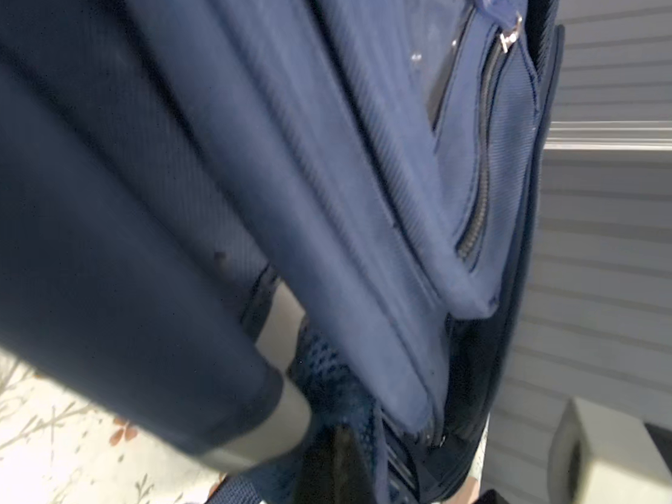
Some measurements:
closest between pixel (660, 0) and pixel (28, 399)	pixel (28, 399)
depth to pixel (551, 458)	138 mm
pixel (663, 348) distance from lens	687 mm
